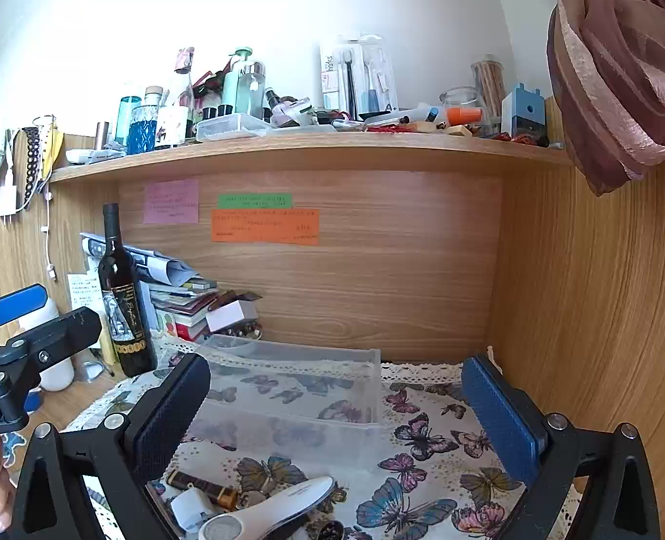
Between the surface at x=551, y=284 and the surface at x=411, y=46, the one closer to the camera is the surface at x=551, y=284.
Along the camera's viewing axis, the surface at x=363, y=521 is 208 millimetres out.
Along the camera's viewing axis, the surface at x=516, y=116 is 283 millimetres out.
